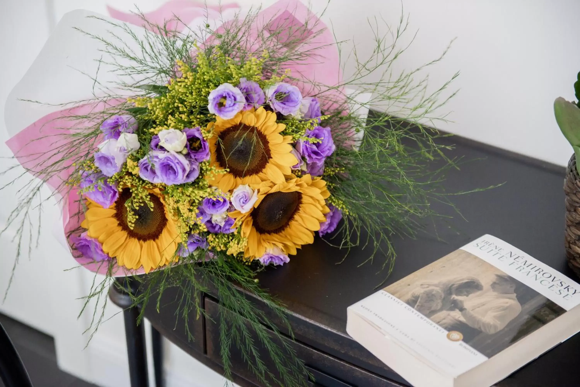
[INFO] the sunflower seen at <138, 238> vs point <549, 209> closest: the sunflower seen at <138, 238>
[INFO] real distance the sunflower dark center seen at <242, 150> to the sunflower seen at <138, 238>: 15.1 centimetres
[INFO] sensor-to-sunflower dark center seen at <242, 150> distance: 81.1 centimetres
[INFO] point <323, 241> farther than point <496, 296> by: 14.4 centimetres
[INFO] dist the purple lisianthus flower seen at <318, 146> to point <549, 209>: 34.8 centimetres
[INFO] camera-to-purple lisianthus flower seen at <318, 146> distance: 83.7 centimetres
